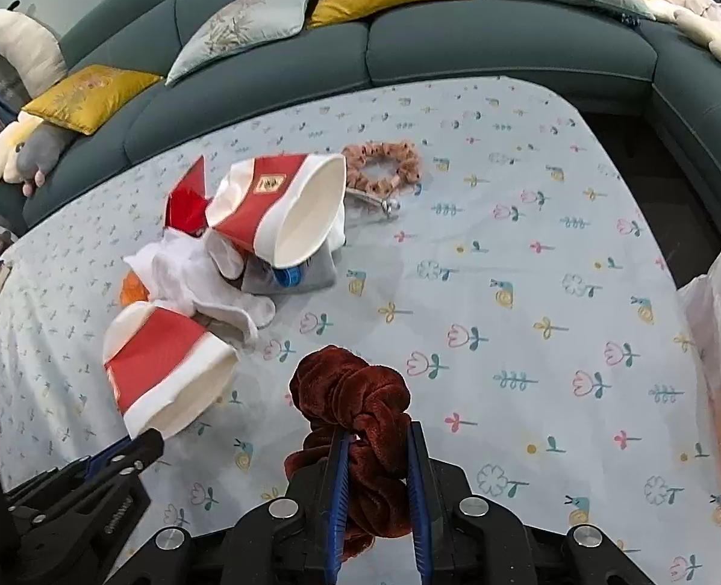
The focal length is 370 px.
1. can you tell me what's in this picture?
a gripper with blue-edged jaws is holding a dark red velvety scrunchie over a table with a flowery cloth, with red and white paper cups, a pink scrunchie and some other bits in a pile, and a grey-green sofa with cushions behind.
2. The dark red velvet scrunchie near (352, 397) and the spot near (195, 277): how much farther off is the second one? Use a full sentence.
Depth-wise, the spot near (195, 277) exceeds the dark red velvet scrunchie near (352, 397) by 14.3 centimetres.
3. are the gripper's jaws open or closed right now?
partly open, around something
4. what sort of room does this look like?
a living room
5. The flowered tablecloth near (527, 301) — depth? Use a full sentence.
Looking through the camera, the flowered tablecloth near (527, 301) is about 21.6 centimetres away.
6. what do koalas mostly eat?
koalas mostly eat eucalyptus leaves.
